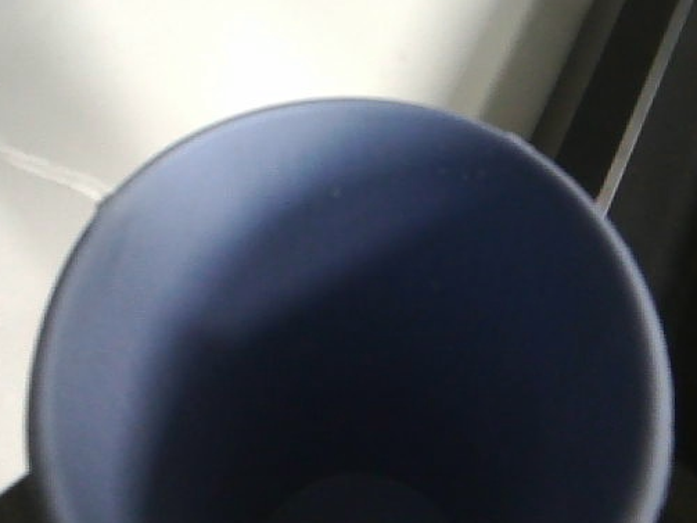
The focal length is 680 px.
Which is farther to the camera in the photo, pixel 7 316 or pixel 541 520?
pixel 7 316

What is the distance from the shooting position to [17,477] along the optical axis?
0.28 metres

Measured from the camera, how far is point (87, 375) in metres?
0.08

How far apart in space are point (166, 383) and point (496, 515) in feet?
0.15

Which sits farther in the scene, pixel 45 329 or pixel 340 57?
pixel 340 57

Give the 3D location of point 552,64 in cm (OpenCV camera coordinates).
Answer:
(10.8, -10.5, 36.1)

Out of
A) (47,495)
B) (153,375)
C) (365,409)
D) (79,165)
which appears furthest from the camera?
(79,165)

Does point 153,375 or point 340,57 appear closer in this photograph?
point 153,375

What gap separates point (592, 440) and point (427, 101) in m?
0.28

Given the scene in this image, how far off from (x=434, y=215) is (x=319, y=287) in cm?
2.3

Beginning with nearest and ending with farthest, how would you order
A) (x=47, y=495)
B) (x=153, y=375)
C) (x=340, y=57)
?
(x=47, y=495), (x=153, y=375), (x=340, y=57)

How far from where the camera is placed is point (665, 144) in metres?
0.32

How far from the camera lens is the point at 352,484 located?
0.439 ft

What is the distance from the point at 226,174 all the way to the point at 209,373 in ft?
0.10

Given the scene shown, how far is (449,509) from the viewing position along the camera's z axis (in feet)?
0.38

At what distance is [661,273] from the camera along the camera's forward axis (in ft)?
1.03

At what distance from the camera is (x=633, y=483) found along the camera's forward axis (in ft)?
0.23

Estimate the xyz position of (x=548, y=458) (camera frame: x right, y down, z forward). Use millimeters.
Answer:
(25, 25, 86)

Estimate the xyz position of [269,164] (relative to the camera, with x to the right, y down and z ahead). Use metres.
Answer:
(-0.011, -0.013, 0.092)

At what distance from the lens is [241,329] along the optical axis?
0.10 m

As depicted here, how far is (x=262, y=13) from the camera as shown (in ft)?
1.11
